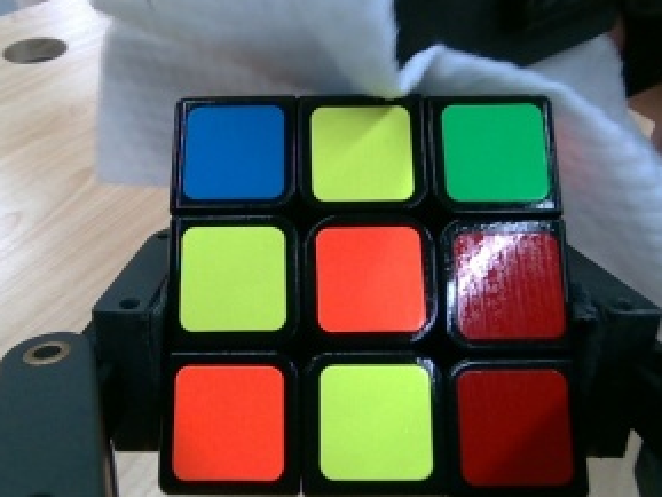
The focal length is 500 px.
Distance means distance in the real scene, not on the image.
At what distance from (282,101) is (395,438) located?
0.055 meters

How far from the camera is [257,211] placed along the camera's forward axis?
0.258ft

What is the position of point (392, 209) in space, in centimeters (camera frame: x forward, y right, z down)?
(7.9, 1.0, -0.6)

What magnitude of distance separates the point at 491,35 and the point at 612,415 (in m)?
0.073

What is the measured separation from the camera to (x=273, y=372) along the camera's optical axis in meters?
0.074

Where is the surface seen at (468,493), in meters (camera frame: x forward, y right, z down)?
(0.072, 0.019, 0.035)

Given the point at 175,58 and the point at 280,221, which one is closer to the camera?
the point at 280,221

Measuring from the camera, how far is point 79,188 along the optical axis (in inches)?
10.69

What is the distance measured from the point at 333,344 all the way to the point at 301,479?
20 millimetres

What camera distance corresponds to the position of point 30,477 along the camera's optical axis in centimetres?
4.8

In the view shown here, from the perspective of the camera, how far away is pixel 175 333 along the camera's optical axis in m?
0.075

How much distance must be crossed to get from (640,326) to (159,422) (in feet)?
0.240

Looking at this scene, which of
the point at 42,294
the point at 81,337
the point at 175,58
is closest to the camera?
the point at 81,337

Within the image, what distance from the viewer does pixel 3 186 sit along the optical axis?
266 mm

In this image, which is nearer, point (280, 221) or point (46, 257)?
point (280, 221)

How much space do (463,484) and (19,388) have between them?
0.062m

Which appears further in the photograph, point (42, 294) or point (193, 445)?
point (42, 294)

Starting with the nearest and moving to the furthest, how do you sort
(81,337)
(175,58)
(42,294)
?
(81,337) < (175,58) < (42,294)

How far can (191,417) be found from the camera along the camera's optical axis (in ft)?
0.238

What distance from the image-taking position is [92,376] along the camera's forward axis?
0.064 metres

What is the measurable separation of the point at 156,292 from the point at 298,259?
0.077 ft

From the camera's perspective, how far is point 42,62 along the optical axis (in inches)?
14.63

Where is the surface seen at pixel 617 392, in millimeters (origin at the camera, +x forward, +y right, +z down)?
(78, 43, 22)
